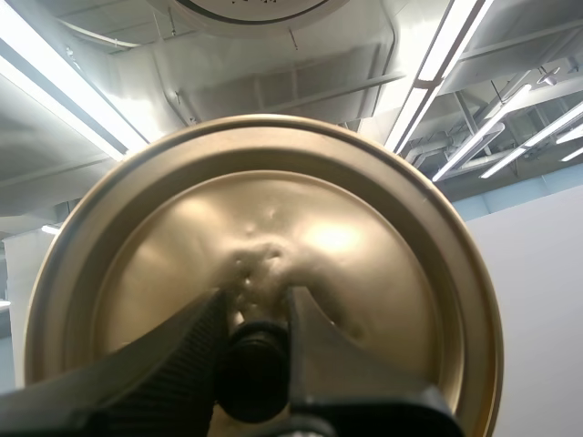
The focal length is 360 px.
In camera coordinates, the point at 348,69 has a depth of 7.3 ft.
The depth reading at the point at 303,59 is 6.7 ft.
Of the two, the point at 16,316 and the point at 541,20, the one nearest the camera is the point at 541,20.
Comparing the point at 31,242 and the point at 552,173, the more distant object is the point at 552,173.
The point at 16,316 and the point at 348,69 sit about 15.5 ft from each other.
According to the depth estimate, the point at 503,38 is 7.8 ft from the camera.
